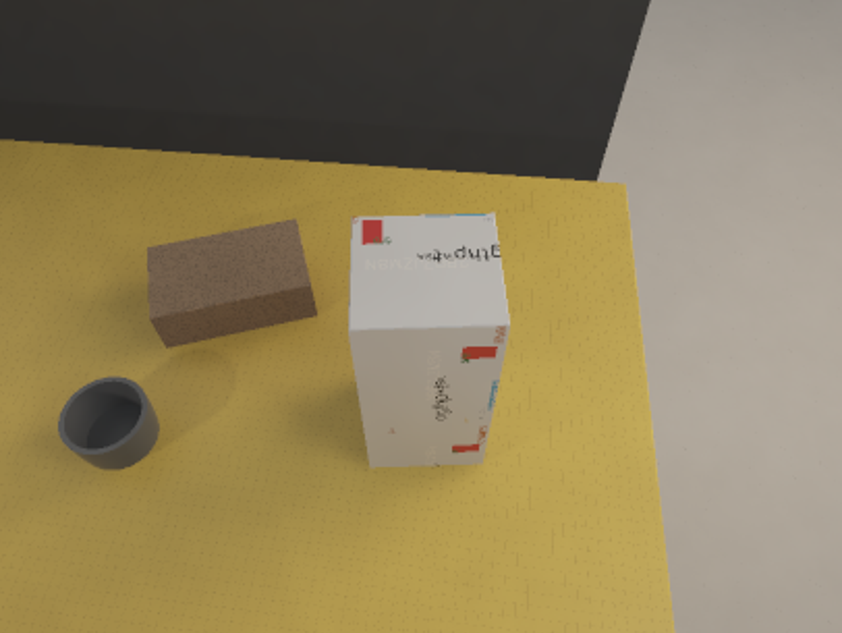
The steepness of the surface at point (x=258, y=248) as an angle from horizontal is 0°.
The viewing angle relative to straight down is 36°.
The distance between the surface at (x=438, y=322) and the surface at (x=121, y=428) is 35.2 centimeters.
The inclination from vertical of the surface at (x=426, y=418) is 0°.
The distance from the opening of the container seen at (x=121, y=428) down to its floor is 3.9 centimeters.
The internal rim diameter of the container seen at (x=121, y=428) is 6.4 centimeters.
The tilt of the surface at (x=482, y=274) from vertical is 90°.
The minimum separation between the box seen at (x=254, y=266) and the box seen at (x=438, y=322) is 8.8 centimeters.
